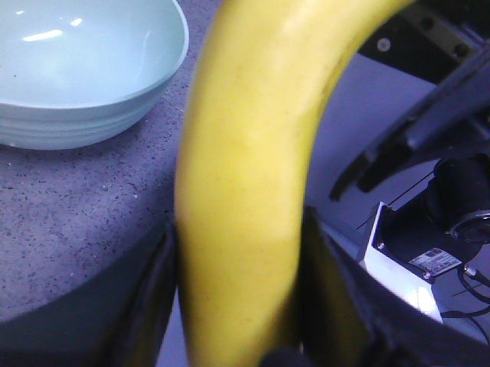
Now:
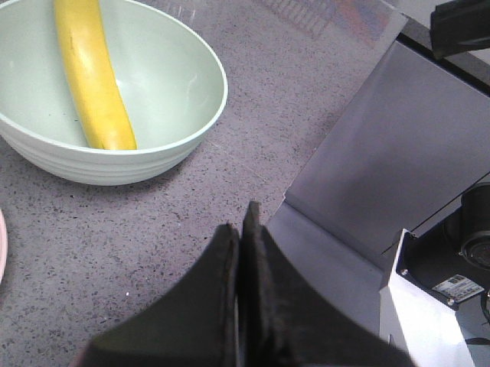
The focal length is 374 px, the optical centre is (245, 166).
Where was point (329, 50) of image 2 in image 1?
hidden
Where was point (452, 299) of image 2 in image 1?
[428, 272]
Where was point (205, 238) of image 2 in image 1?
[166, 211]
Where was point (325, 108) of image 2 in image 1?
hidden
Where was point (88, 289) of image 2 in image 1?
[24, 270]
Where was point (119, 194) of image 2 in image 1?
[64, 162]
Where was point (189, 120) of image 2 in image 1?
[147, 78]
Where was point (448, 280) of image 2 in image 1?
[425, 253]
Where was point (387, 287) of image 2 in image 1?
[362, 261]
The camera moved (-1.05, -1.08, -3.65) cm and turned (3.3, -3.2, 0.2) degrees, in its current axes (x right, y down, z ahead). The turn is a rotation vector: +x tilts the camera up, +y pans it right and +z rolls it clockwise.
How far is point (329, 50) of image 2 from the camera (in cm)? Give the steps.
In image 1: hidden, so can't triangulate
Estimated depth ≈ 63.5 cm
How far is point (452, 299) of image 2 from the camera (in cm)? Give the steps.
In image 1: (428, 272)
Lens distortion: small
Without the rotation = (428, 272) rotated by (-3.3, 3.2, -0.2) degrees = (459, 299)
Shift in x = 459 - 452 = 7 px, too small to triangulate
Estimated depth ≈ 46.5 cm
